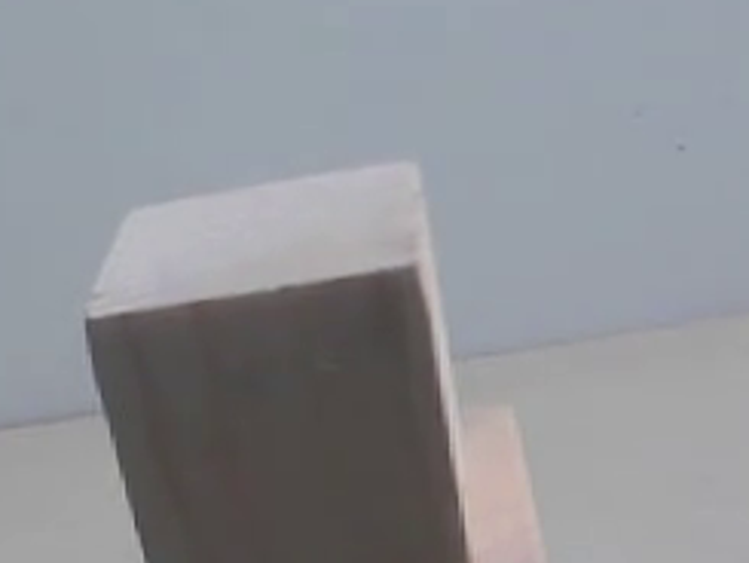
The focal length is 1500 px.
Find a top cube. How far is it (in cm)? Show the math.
Pixel: (267, 338)
Opposite edges: (110, 419), (448, 368)
Size in pixels = sqrt((448 - 110)^2 + (419 - 368)^2) = 342 px
True size ≈ 3.8 cm
Depth = focal length * true size / size in pixels = 1500 * 3.8 / 342 = 16.7 cm
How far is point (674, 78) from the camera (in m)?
0.633
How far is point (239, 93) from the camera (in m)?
0.645
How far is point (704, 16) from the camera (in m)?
0.621
